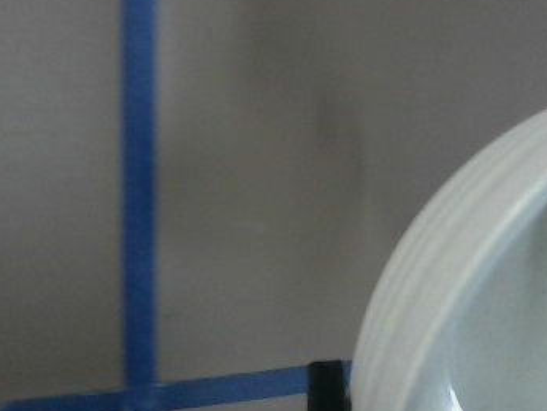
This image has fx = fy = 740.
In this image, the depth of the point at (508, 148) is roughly 13.1 centimeters.
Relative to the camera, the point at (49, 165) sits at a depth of 21.8 centimeters.
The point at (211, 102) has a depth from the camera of 22.4 centimeters.
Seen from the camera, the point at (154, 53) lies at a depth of 21.7 centimeters.
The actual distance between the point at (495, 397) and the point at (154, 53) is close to 13.4 centimeters.
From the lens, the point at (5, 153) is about 21.5 centimeters away.
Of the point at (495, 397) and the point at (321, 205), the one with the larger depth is the point at (321, 205).
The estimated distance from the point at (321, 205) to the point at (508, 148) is 11.3 centimeters.
